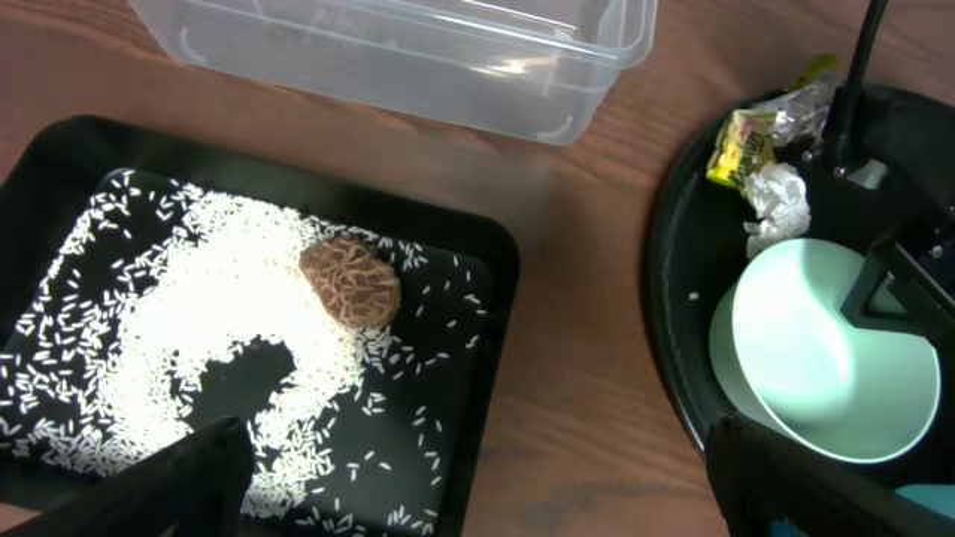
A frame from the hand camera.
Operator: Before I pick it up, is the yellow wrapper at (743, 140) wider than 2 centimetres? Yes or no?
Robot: Yes
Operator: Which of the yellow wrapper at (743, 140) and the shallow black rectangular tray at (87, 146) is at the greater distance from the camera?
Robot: yellow wrapper
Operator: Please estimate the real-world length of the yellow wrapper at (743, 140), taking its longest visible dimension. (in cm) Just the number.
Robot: 5.6
